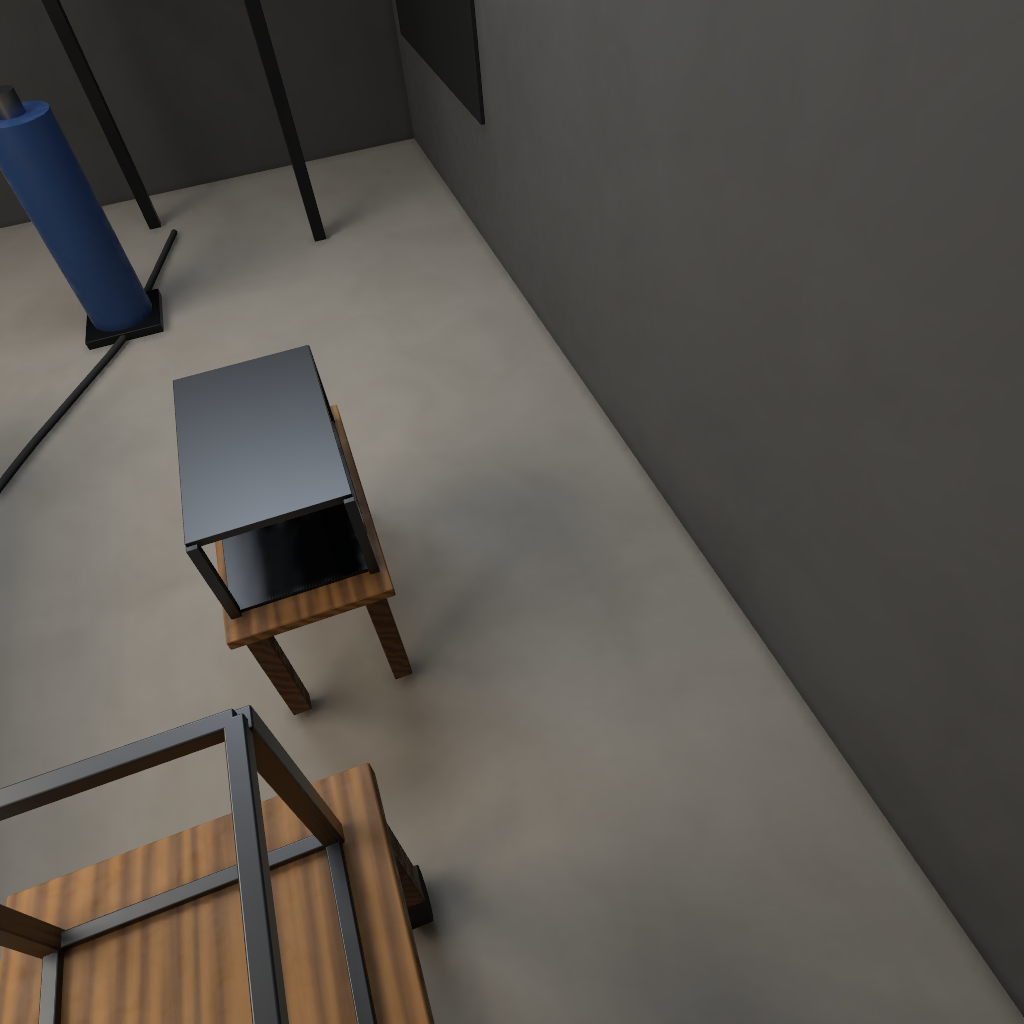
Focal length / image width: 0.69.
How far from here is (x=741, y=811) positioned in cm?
169.7

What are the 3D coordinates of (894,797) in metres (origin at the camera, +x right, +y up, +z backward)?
(0.856, -0.639, -1.605)

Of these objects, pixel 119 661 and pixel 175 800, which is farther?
pixel 119 661

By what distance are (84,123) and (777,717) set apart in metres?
4.331

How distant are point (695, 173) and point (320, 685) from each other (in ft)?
5.253

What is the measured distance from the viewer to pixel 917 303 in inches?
44.30

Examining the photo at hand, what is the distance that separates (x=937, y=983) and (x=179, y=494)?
2503 mm

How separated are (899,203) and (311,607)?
53.29 inches

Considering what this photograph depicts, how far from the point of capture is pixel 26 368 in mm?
3073

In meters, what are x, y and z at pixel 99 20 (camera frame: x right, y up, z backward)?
(-2.006, 2.390, -3.490)

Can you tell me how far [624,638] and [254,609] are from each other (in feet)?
3.257

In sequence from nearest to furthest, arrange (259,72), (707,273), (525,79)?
(707,273) → (525,79) → (259,72)

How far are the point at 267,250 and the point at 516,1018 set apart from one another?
3.401 metres

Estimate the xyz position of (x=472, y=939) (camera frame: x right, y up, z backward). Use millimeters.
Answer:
(-86, -930, -1562)

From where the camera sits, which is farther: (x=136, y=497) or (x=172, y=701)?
(x=136, y=497)

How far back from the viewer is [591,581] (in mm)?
2155

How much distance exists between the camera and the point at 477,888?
1.627 metres

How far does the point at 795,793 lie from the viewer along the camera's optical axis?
67.53 inches

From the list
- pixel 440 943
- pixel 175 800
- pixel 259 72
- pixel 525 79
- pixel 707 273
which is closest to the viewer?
pixel 440 943

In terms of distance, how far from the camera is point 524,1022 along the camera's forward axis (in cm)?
145.9

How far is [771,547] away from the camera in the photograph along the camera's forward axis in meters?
1.785

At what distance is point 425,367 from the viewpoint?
2889 millimetres

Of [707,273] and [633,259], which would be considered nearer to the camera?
[707,273]
